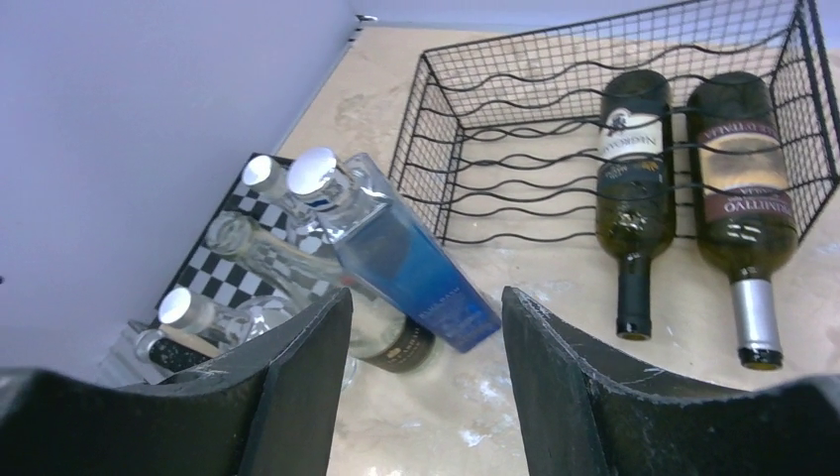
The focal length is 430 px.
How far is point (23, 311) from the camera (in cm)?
59.5
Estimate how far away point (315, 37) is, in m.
0.843
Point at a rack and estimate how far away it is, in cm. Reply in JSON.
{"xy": [502, 104], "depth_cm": 63.0}
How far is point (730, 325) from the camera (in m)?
0.402
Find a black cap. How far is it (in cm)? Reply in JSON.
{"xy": [760, 359], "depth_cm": 33.0}
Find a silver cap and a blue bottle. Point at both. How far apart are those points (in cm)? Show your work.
Silver cap: at (319, 180), depth ≈ 24.3 cm
Blue bottle: at (389, 252), depth ≈ 29.3 cm
Offset across the image ≈ 5.4 cm
Depth offset = 29.3 - 24.3 = 5.0 cm
Distance = sqrt(offset across the image^2 + depth offset^2) = sqrt(5.4^2 + 5.0^2) = 7.4 cm
